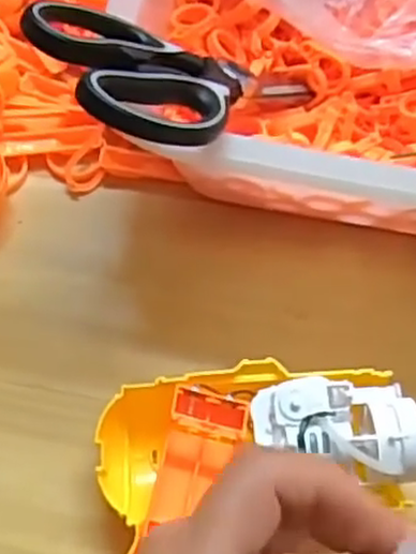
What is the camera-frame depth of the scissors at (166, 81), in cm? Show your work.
Edge pixels: (25, 9), (296, 105)
True size across the view ≈ 13.3 cm
Size in the image = sqrt((296 - 25)^2 + (105 - 9)^2) = 288 px
Focal length ≈ 760 px
Distance = focal length * true size / size in the image = 760 * 13.3 / 288 = 35.1 cm
